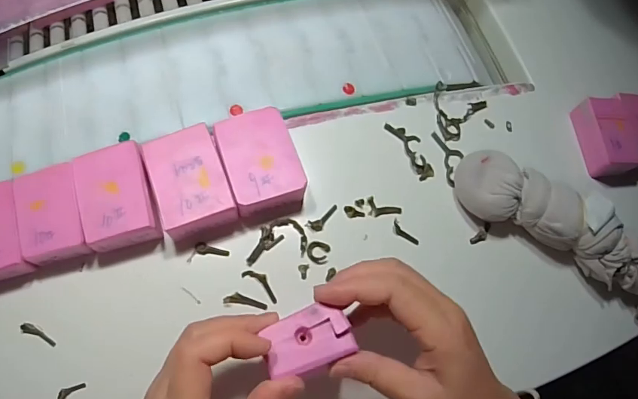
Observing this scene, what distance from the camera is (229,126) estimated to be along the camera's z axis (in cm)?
33.3

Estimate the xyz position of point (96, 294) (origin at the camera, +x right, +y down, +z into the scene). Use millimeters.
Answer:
(-167, 72, 316)

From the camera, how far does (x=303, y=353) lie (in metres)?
0.25

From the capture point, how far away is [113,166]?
1.031ft

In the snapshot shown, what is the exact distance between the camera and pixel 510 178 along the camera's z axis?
340 mm

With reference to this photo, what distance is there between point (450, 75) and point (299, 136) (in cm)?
15.7

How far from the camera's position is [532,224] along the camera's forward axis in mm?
346

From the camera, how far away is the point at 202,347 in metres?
0.22

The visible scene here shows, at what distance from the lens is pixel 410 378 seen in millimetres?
247

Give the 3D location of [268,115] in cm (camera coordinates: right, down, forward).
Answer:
(-3.6, -6.2, 34.1)

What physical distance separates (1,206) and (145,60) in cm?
17.6

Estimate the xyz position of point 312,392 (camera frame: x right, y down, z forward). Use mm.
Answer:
(1, 137, 313)

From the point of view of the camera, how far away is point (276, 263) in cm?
33.8

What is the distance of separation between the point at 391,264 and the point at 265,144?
12.8 centimetres

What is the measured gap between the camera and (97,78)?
1.188 feet
